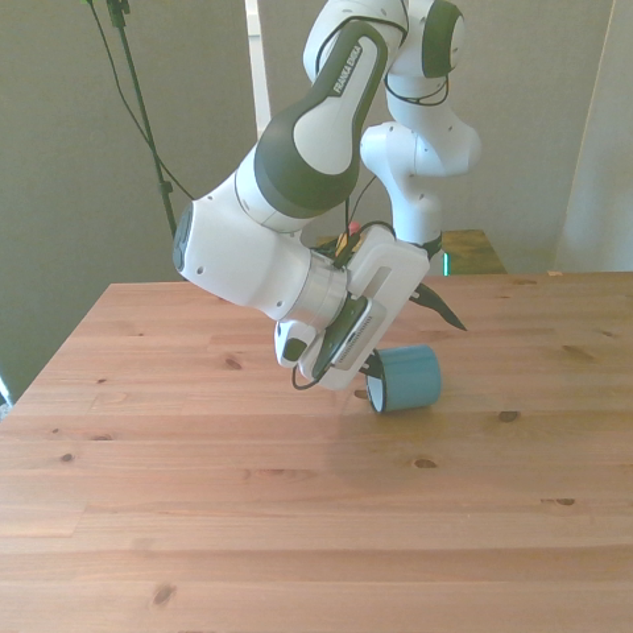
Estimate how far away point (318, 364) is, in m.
0.61
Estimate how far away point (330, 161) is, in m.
0.46
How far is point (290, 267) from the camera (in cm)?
52.3
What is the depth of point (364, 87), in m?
0.53
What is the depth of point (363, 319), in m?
0.58
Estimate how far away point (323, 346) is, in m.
0.60
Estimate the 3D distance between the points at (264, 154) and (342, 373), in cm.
27.6
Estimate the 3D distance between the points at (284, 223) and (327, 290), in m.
0.08
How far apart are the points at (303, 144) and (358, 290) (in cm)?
17.4
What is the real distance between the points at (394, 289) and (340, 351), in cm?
9.8
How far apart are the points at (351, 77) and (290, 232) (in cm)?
17.0
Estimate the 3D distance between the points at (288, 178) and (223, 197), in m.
0.10
